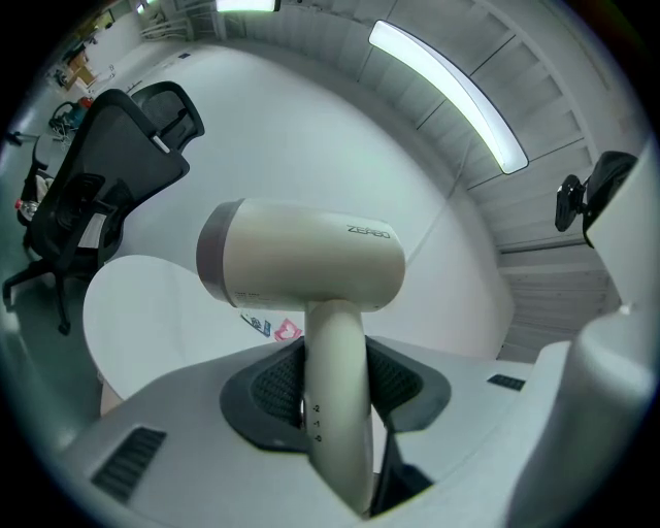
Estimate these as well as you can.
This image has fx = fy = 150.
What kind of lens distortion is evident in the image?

Strong fisheye distortion with dark corners

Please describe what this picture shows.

A wide-angle view shows a pale hair dryer held between the dark jaws of a gripper, with a round white table, black office chairs and a white wall beyond it.

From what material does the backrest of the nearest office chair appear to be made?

The backrest appears to be made of black mesh fabric.

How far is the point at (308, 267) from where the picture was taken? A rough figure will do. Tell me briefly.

It's 9 cm away.

